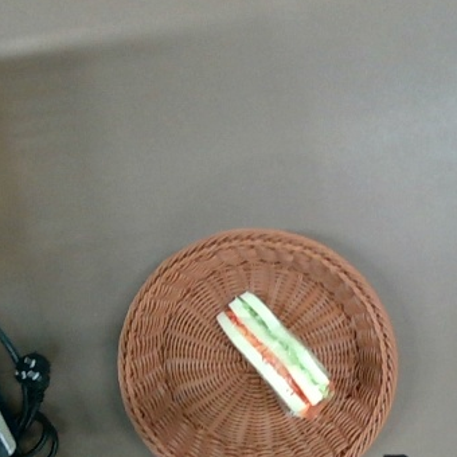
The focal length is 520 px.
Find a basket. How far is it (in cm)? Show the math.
Position in the image: (188, 417)
Endpoints: (117, 364), (397, 364)
Size in pixels = 397 - 117 = 280 px
Physical size ≈ 30.1 cm
Depth = focal length · physical size / size in pixels = 520 · 30.1 / 280 = 55.9 cm
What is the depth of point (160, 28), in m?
0.558
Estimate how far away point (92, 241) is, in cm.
58.7
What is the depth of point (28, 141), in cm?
57.3
